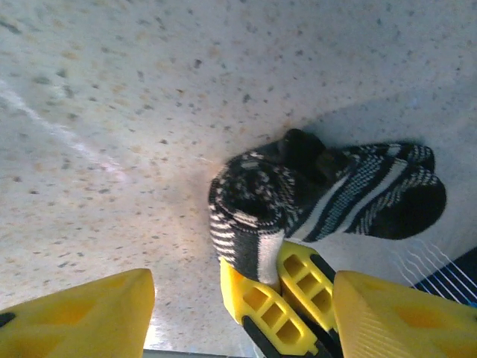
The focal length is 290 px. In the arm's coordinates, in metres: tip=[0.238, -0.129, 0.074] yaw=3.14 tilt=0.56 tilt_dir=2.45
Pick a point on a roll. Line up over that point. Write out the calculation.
Roll: at (250, 201)
Where the gripper would land: (181, 160)
Gap right in the image ≈ 0.021 m
Gap up in the image ≈ -0.009 m
Image right, in the arm's axes = (cos(yaw), sin(yaw)) = (cos(3.14), sin(3.14)) = (-1.000, 0.002)
Image up, in the arm's axes = (-sin(yaw), cos(yaw)) = (-0.002, -1.000)
Move = gap right * image right + gap up * image up = 0.021 * (-1.000, 0.002) + (-0.009) * (-0.002, -1.000) = (-0.021, 0.009) m
New position = tip + move = (0.238, -0.129) + (-0.021, 0.009) = (0.217, -0.120) m
Distance to move = sqrt((-0.021)^2 + 0.009^2) = 0.023 m
Lined up already (within 0.02 m)? 0.023 >= 0.02, so no
